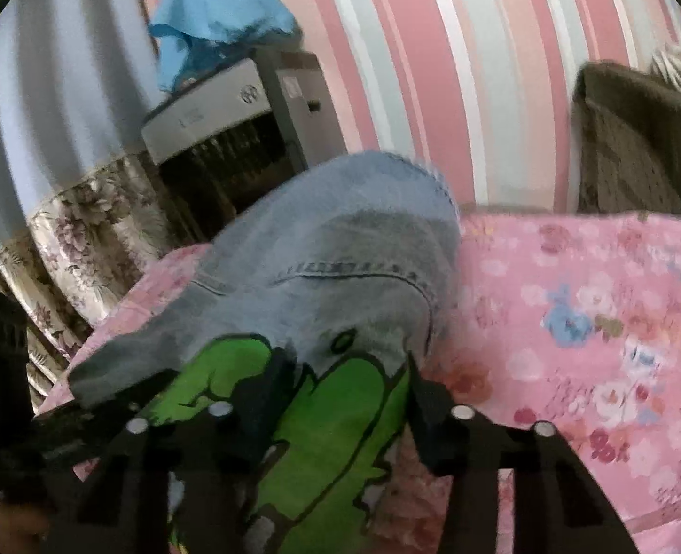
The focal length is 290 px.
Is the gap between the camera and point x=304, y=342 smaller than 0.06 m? no
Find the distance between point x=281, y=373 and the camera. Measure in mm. 98
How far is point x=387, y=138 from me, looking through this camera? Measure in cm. 70.1
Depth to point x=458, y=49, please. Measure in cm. 48.2
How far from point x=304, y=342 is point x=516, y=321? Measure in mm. 148
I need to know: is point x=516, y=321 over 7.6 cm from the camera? yes
